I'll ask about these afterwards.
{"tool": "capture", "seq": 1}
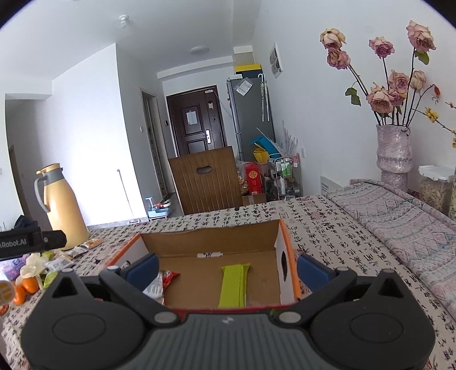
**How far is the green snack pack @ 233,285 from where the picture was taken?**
Approx. 0.32 m

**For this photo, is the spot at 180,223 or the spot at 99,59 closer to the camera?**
The spot at 180,223

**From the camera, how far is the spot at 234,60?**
Approx. 3.08 m

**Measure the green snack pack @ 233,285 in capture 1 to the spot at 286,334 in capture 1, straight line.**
Approx. 0.29 m

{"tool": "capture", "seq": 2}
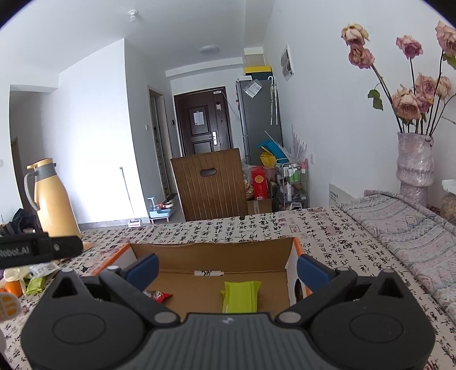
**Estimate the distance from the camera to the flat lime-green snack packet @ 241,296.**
Approx. 0.26 m

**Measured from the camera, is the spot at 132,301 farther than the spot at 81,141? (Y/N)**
N

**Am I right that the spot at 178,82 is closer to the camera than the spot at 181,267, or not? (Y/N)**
N

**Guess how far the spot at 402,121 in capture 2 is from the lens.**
Approx. 0.39 m

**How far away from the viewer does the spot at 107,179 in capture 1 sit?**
Approx. 2.61 m

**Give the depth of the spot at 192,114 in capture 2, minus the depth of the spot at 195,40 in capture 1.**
1.67 m

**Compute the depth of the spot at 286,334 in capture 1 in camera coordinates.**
Approx. 0.05 m

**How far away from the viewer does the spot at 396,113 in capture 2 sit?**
Approx. 0.36 m

